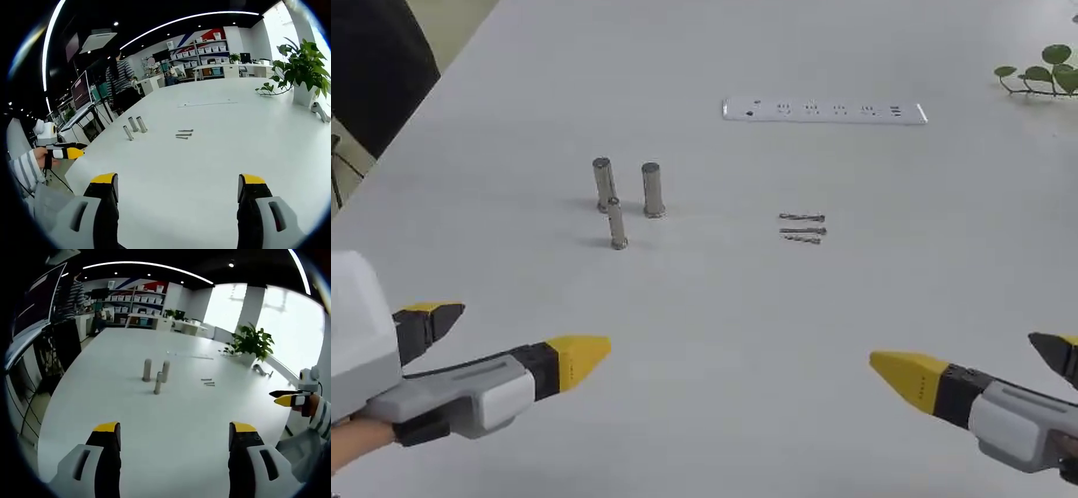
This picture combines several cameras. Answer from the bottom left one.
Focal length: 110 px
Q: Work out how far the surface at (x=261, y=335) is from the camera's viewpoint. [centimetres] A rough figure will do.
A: The range from the camera to the surface at (x=261, y=335) is 65 cm.
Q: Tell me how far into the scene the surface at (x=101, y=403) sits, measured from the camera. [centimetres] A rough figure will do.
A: The depth of the surface at (x=101, y=403) is 21 cm.
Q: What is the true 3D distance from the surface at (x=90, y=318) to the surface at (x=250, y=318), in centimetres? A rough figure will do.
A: The surface at (x=90, y=318) and the surface at (x=250, y=318) sit about 463 cm from each other.
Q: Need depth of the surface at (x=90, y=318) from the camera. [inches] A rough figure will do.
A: The depth of the surface at (x=90, y=318) is 92 in.
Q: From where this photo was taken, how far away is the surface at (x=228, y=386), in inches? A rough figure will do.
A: The estimated depth of the surface at (x=228, y=386) from the camera is 16 in.
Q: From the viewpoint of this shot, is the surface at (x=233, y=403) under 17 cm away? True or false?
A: false
